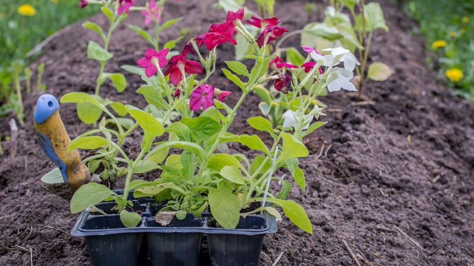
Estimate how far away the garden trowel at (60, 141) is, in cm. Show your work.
Edges: (38, 98), (78, 188)
Real span ≈ 9.3 cm
Span in the image = √((78 − 38)² + (188 − 98)²) = 98 px
Focal length ≈ 810 px
Distance = focal length × real span ÷ span in the image = 810 × 9.3 ÷ 98 = 76.9 cm
